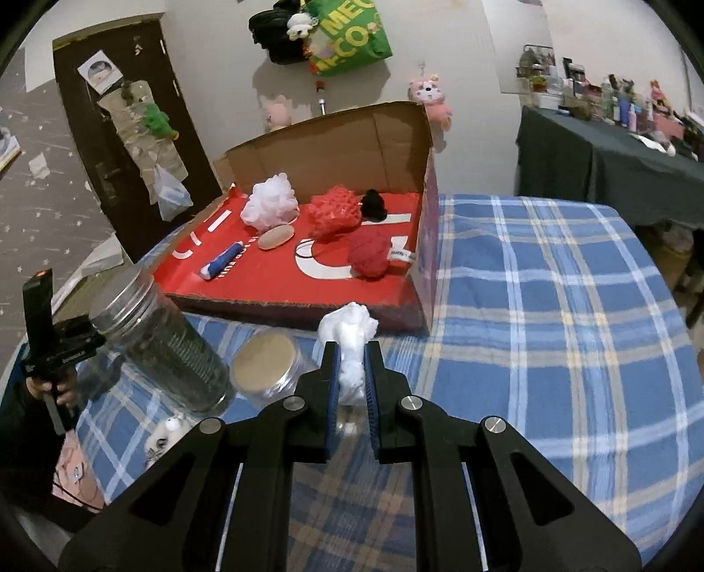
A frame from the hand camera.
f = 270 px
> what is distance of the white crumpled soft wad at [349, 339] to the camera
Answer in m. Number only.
0.124
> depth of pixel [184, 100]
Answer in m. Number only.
1.236
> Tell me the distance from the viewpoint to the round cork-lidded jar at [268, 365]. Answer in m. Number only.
0.120
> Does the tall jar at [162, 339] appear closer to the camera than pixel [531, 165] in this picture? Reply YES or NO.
YES
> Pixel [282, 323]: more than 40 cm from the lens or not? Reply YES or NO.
NO
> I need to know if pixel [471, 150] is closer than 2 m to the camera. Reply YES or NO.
YES
